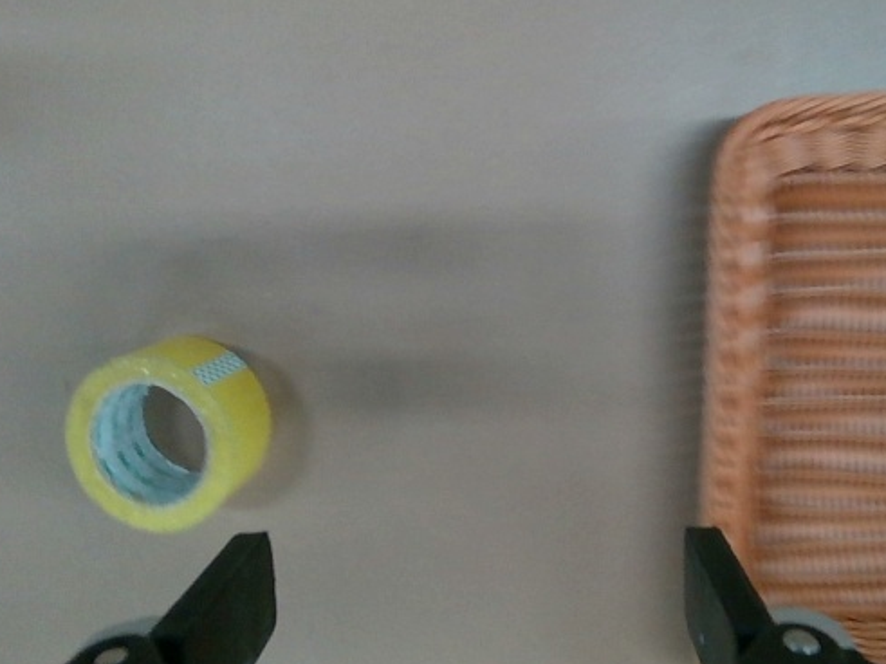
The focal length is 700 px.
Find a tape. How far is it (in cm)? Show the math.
Position in the image: (127, 475)
Opposite edges: (92, 498), (241, 359)
Apparent span = √((241 − 92)² + (498 − 359)²) = 204 px
True span ≈ 12.2 cm
Depth = focal length × true span ÷ apparent span = 700 × 12.2 ÷ 204 = 41.9 cm
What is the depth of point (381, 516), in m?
0.45
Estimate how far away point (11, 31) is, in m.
0.42
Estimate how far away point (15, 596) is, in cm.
49.5
